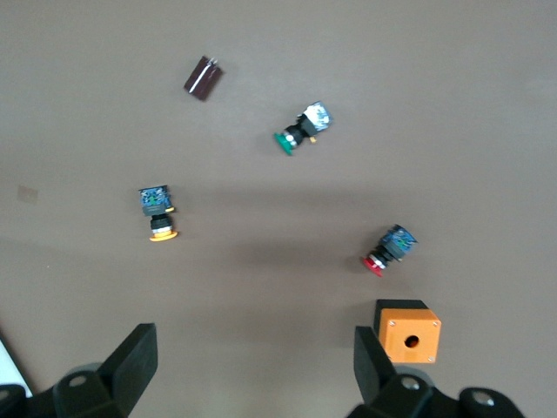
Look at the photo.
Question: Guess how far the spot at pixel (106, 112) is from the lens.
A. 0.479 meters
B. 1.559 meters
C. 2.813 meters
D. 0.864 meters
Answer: A

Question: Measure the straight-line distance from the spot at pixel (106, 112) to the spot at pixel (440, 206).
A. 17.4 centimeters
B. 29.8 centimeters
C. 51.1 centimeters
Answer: C

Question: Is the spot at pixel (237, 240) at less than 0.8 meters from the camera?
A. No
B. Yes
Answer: B

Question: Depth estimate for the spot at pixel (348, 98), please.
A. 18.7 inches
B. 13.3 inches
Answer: A

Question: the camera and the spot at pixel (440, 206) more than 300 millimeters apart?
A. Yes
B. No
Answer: A

